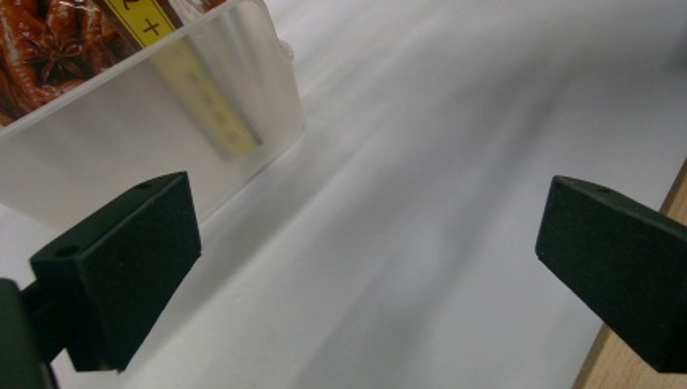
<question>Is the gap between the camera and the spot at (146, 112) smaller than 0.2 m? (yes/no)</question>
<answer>Yes</answer>
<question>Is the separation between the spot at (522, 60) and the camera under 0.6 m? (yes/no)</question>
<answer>Yes</answer>
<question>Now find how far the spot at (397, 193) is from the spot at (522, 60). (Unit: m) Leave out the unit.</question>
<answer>0.132</answer>
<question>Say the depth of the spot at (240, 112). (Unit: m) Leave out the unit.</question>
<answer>0.171</answer>
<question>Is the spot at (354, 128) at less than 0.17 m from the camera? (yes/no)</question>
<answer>No</answer>
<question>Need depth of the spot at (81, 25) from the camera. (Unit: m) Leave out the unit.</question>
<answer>0.193</answer>
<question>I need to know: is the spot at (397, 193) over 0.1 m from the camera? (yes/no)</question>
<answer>Yes</answer>
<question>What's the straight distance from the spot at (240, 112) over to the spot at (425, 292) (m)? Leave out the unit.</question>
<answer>0.120</answer>
